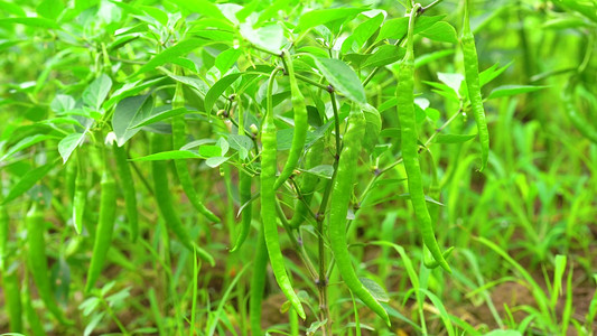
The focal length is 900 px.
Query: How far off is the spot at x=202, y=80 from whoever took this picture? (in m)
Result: 0.679
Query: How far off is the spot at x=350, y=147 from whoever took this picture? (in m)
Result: 0.582
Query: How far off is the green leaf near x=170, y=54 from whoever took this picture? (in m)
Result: 0.594
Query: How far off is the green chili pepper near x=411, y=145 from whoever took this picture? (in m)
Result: 0.582
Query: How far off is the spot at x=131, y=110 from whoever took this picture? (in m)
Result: 0.692
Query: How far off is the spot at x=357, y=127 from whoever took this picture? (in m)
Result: 0.584
